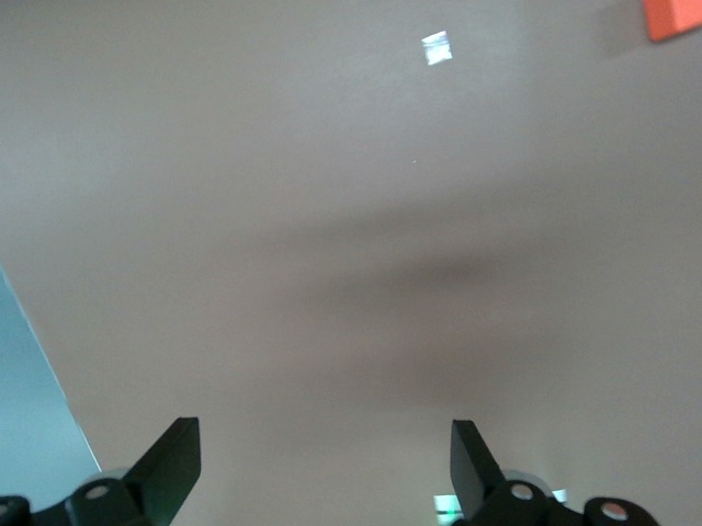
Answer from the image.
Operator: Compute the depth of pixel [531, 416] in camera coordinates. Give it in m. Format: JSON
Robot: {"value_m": 0.600}
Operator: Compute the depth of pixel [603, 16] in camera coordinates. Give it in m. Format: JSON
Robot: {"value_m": 0.444}
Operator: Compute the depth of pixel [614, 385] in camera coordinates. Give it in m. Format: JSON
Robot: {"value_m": 0.569}
